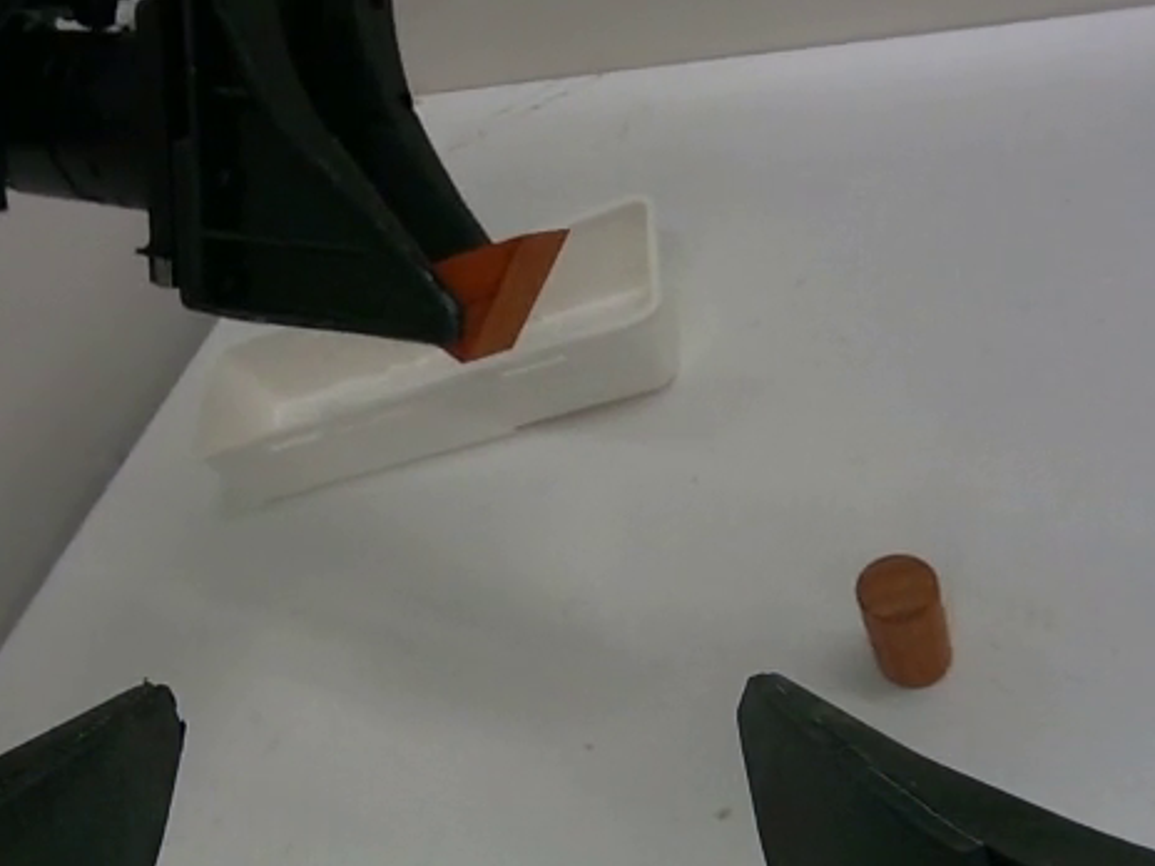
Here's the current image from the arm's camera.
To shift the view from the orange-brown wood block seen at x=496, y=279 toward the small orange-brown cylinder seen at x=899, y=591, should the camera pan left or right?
right
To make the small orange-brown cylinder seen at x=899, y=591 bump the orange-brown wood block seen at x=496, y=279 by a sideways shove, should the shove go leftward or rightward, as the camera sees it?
leftward
